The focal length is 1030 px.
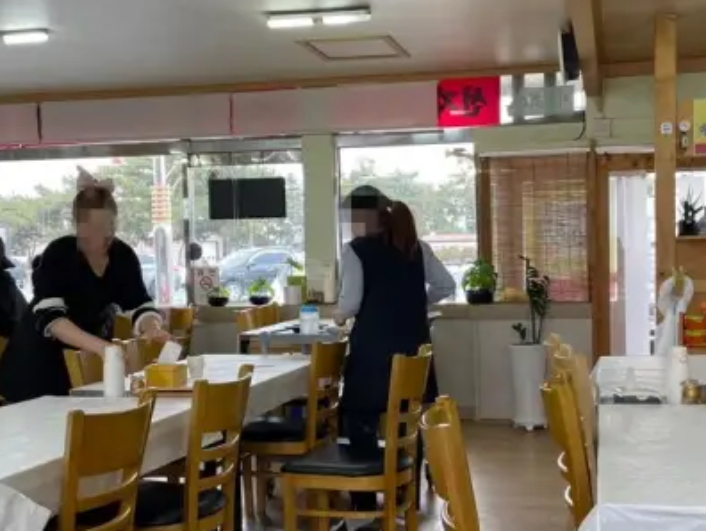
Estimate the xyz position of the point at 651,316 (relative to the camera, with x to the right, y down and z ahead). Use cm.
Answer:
(259, 44, 878)

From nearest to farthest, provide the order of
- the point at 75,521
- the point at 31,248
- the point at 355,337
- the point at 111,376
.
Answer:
the point at 75,521
the point at 111,376
the point at 355,337
the point at 31,248

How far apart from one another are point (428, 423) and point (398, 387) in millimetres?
1815

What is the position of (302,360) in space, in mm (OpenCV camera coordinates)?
(-248, 469, 5035)

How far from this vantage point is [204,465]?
14.2 ft

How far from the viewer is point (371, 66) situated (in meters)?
7.92

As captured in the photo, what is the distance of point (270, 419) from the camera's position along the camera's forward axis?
508cm

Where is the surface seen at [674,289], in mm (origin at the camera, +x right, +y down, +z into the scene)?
(1469, 109, 4619)

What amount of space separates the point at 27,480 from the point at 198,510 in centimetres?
93

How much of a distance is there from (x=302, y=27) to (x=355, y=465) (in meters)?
3.40

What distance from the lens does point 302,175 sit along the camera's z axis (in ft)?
28.2

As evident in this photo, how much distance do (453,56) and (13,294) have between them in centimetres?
376

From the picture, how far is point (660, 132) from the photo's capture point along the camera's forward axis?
19.3ft

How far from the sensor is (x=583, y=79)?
23.7 feet

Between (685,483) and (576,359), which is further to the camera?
(576,359)

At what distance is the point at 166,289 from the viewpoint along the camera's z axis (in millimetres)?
9046

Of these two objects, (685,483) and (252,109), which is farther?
(252,109)

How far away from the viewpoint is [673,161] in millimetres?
5909

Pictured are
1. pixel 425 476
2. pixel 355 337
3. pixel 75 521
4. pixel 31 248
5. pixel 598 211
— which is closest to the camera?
pixel 75 521

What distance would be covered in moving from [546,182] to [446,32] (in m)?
1.69

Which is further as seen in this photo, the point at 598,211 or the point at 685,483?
the point at 598,211

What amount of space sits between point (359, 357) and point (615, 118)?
3977 mm

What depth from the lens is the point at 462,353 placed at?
8.04 meters
